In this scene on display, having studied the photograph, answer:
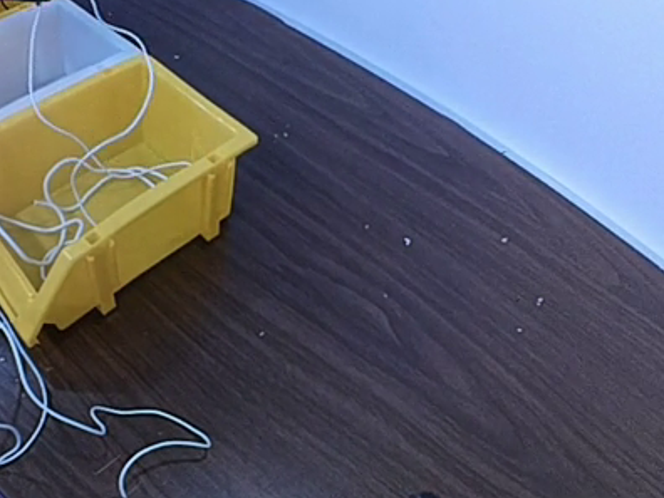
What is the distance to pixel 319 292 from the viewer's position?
0.380 meters

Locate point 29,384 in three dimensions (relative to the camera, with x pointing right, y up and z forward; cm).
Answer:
(-17.5, -8.2, 29.4)

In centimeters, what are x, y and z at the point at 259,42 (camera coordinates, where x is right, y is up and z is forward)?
(-7.1, 20.8, 54.6)

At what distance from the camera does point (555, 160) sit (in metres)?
0.519

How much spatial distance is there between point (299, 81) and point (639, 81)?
310 millimetres

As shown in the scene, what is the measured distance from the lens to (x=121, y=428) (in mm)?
294

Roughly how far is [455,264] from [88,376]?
0.880 ft

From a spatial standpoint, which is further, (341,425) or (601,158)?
(601,158)

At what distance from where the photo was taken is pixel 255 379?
0.332m

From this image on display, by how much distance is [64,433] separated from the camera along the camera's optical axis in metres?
0.283

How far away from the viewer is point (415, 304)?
391 millimetres

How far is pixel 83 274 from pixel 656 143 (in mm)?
465

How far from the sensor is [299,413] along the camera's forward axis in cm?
32.6

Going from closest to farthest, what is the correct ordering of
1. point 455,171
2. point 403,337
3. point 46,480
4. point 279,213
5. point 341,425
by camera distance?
point 46,480 → point 341,425 → point 403,337 → point 279,213 → point 455,171

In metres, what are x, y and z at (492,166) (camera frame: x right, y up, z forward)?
(0.146, 0.073, 0.501)

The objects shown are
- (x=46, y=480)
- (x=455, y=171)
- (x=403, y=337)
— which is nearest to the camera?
(x=46, y=480)

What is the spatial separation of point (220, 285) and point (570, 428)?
25.7 cm

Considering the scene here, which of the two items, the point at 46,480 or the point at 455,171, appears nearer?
the point at 46,480

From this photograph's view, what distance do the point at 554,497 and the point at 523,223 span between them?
8.97 inches

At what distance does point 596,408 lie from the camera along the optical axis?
0.369m

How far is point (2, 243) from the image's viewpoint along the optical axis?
296mm

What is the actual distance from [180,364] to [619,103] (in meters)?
0.415

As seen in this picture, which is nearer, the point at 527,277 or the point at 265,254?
the point at 265,254
